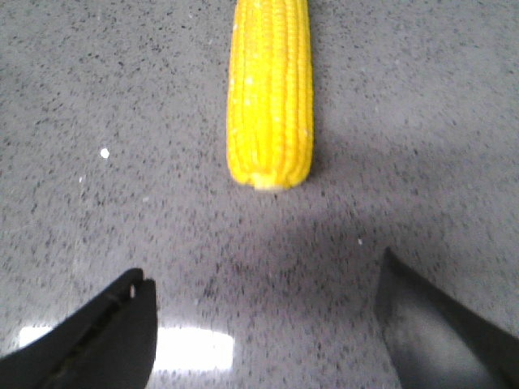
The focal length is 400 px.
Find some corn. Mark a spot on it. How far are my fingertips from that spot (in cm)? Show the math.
Where the fingertips would meet: at (267, 294), depth ≈ 11.7 cm
Corn: at (269, 90), depth ≈ 22.6 cm
Ahead = object depth − fingertip depth = 22.6 − 11.7 = 10.9 cm
Right of the fingertips ≈ 0.4 cm
Down from the fingertips ≈ -8.5 cm
Distance = √(ahead² + right² + down²) = √(10.9² + 0.4² + (-8.5)²) = 13.8 cm
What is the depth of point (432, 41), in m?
0.282
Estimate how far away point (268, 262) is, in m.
0.250
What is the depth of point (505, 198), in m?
0.261
